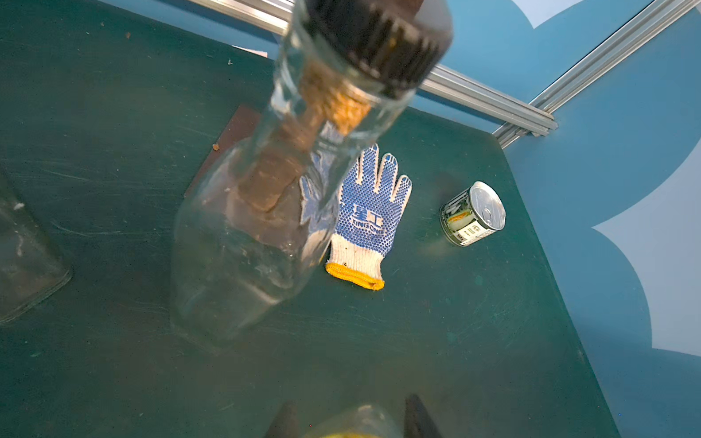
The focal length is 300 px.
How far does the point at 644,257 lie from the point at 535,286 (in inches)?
6.70

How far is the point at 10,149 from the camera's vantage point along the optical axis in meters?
0.233

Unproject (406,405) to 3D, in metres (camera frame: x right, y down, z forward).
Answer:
(0.060, 0.188, 0.310)

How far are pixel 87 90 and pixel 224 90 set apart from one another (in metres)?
0.124

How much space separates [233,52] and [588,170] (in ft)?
2.060

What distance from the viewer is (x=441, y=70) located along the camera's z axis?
490mm

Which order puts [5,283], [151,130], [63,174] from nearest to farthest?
[5,283]
[63,174]
[151,130]

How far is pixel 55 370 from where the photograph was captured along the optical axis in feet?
0.638

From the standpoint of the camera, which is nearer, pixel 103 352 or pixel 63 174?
pixel 103 352

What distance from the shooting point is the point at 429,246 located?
16.67 inches

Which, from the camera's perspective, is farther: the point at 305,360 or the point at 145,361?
the point at 305,360

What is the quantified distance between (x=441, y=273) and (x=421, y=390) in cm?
14.7

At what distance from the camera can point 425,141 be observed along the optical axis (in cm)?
52.3

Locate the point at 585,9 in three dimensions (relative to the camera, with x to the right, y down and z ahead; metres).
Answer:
(0.354, -0.294, 0.468)

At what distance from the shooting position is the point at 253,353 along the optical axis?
25.8 cm

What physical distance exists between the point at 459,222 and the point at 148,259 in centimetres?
37.8

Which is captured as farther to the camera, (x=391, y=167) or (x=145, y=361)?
(x=391, y=167)

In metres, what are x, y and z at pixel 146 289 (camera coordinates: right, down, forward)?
(-0.165, 0.054, 0.238)

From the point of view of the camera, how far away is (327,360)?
28.8 cm

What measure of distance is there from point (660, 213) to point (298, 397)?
60.7cm

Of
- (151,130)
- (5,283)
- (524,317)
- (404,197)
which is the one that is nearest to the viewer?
(5,283)

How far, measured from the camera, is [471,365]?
1.235 feet

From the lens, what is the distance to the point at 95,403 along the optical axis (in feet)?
0.647
